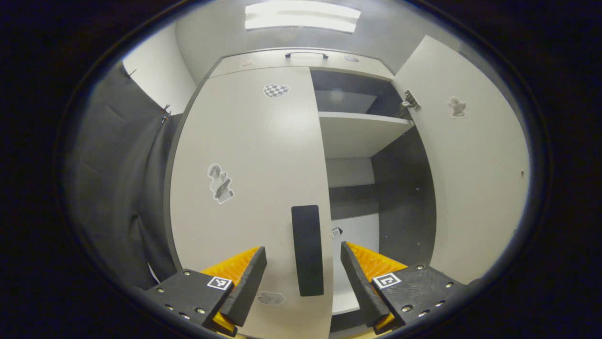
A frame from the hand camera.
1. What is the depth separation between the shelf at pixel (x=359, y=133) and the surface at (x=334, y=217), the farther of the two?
About 0.13 meters.
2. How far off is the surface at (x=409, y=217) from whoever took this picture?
About 0.33 meters.
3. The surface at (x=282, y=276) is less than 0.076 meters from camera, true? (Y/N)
N.
